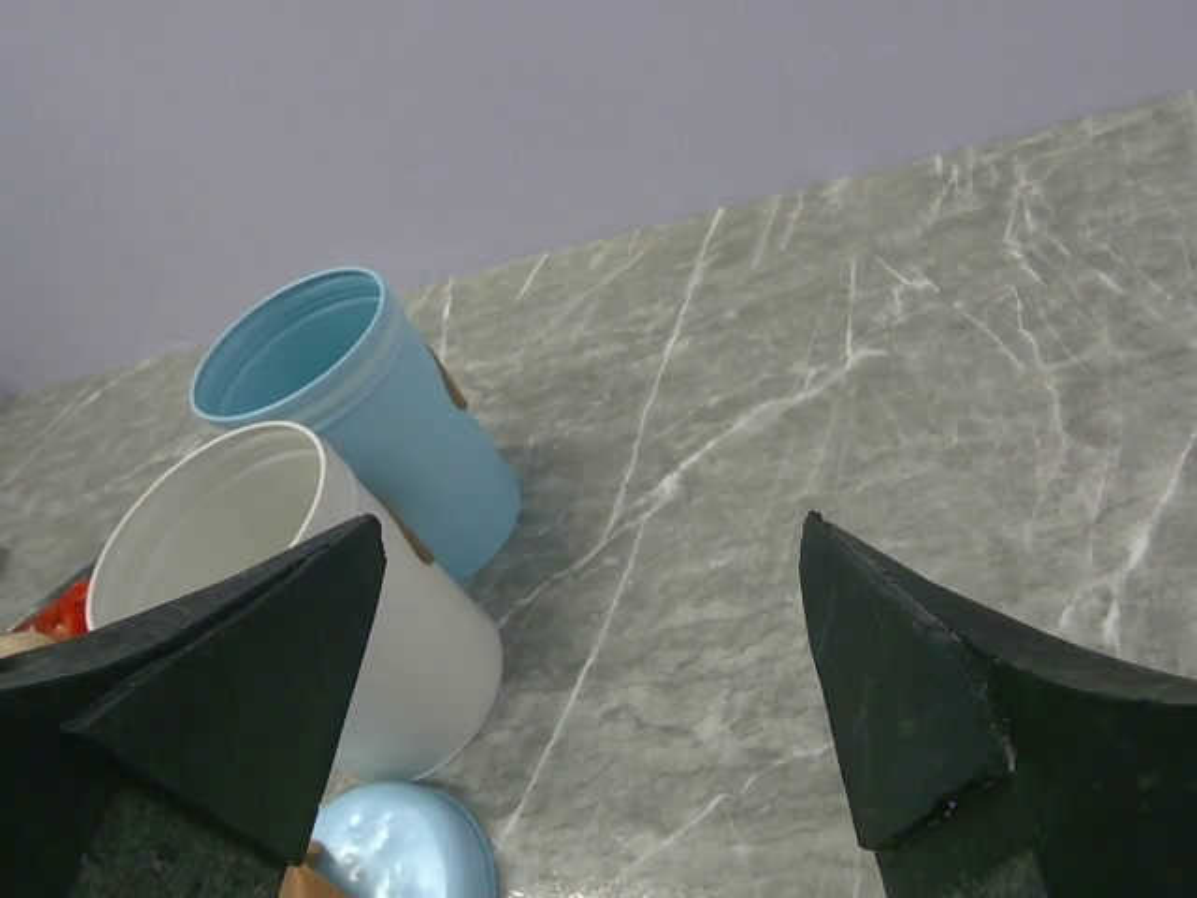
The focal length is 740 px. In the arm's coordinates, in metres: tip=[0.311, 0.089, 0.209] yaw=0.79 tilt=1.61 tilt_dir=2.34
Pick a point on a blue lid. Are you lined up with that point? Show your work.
Blue lid: at (397, 840)
Going straight down, the gripper lands at: (776, 819)
Offset right in the image ≈ -0.155 m
Offset up in the image ≈ -0.003 m
Image right, in the arm's axes = (cos(yaw), sin(yaw)) = (cos(0.79), sin(0.79)) = (0.704, 0.710)
Image up, in the arm's axes = (-sin(yaw), cos(yaw)) = (-0.710, 0.704)
Move = offset right × image right + offset up × image up = -0.155 × (0.704, 0.710) + (-0.003) × (-0.710, 0.704) = (-0.107, -0.112) m
Goal = tip + move = (0.311, 0.089) + (-0.107, -0.112) = (0.204, -0.023) m
Distance to move = √((-0.107)² + (-0.112)²) = 0.155 m
Lined up (within 0.02 m)? 0.155 ≥ 0.02, so no
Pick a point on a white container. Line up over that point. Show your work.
White container: at (268, 485)
Going straight down, the gripper lands at: (776, 819)
Offset right in the image ≈ -0.192 m
Offset up in the image ≈ 0.125 m
Image right, in the arm's axes = (cos(yaw), sin(yaw)) = (cos(0.79), sin(0.79)) = (0.704, 0.710)
Image up, in the arm's axes = (-sin(yaw), cos(yaw)) = (-0.710, 0.704)
Move = offset right × image right + offset up × image up = -0.192 × (0.704, 0.710) + 0.125 × (-0.710, 0.704) = (-0.224, -0.048) m
Goal = tip + move = (0.311, 0.089) + (-0.224, -0.048) = (0.087, 0.041) m
Distance to move = √((-0.224)² + (-0.048)²) = 0.229 m
Lined up already (within 0.02 m)? 0.229 ≥ 0.02, so no
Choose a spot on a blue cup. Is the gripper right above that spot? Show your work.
Blue cup: at (339, 365)
Going straight down, the gripper lands at: (776, 819)
Offset right in the image ≈ -0.142 m
Offset up in the image ≈ 0.159 m
Image right, in the arm's axes = (cos(yaw), sin(yaw)) = (cos(0.79), sin(0.79)) = (0.704, 0.710)
Image up, in the arm's axes = (-sin(yaw), cos(yaw)) = (-0.710, 0.704)
Move = offset right × image right + offset up × image up = -0.142 × (0.704, 0.710) + 0.159 × (-0.710, 0.704) = (-0.213, 0.011) m
Goal = tip + move = (0.311, 0.089) + (-0.213, 0.011) = (0.098, 0.100) m
Distance to move = √((-0.213)² + 0.011²) = 0.213 m
Lined up (within 0.02 m)? 0.213 ≥ 0.02, so no
